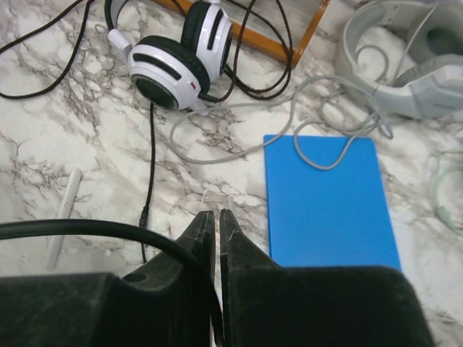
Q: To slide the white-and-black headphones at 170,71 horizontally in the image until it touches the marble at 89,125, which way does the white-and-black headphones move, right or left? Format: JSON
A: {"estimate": "left"}
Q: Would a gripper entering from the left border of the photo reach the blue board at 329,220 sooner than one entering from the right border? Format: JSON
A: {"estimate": "no"}
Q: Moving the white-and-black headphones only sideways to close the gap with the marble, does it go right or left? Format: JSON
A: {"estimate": "left"}
